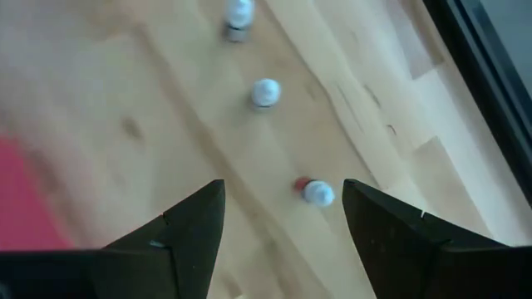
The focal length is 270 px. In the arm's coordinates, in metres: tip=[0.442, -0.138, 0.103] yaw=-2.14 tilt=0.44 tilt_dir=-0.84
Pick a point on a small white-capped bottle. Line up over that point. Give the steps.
Small white-capped bottle: pixel (267, 86)
Spot straight below the gripper: (261, 181)
Offset right in the image ≈ 0.000 m
Offset up in the image ≈ 0.067 m
Image right, in the arm's axes = (cos(yaw), sin(yaw)) = (cos(-2.14), sin(-2.14)) = (-0.539, -0.842)
Image up, in the arm's axes = (-sin(yaw), cos(yaw)) = (0.842, -0.539)
Move = offset right × image right + offset up × image up = 0.000 × (-0.539, -0.842) + 0.067 × (0.842, -0.539) = (0.056, -0.036) m
Goal = tip + move = (0.442, -0.138) + (0.056, -0.036) = (0.498, -0.174) m
Length of the move = √(0.056² + (-0.036)²) = 0.067 m
Lined up to begin with (within 0.02 m)? 0.067 ≥ 0.02, so no
